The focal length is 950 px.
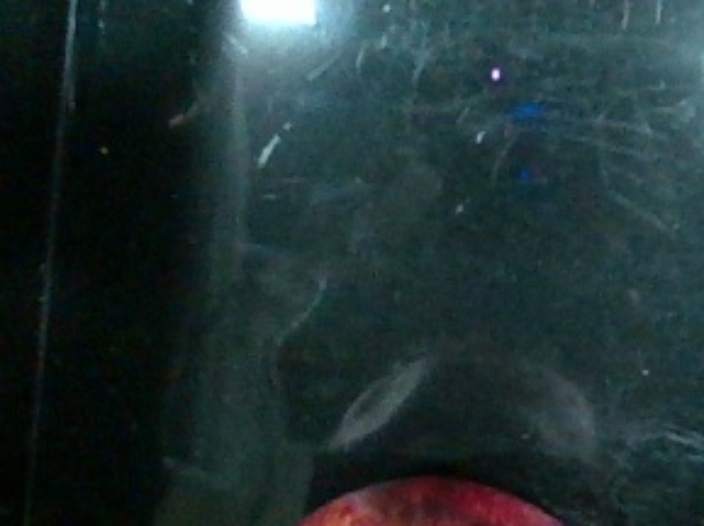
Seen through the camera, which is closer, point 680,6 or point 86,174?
point 680,6

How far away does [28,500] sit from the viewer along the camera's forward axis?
0.189 m

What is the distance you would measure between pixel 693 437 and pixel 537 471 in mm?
29

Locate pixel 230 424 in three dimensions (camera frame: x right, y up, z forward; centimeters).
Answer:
(-2.2, -3.0, 17.8)

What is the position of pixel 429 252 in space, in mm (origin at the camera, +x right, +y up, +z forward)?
(14, 2, 163)

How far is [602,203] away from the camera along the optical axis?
155 mm

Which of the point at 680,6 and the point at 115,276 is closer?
the point at 680,6

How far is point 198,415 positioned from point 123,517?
2.8 centimetres

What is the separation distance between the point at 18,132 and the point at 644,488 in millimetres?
122

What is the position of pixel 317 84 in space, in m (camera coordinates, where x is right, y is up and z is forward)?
(-0.005, 0.029, 0.162)

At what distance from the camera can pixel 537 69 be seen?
0.154m

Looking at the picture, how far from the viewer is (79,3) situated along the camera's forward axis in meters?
0.168

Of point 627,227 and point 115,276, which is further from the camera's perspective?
point 115,276

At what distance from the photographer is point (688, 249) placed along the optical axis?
0.153 meters

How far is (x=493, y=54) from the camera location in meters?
0.155

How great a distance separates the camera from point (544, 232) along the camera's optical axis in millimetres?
158

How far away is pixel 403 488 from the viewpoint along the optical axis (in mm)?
156

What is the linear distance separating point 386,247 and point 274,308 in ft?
0.077

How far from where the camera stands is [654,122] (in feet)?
0.496
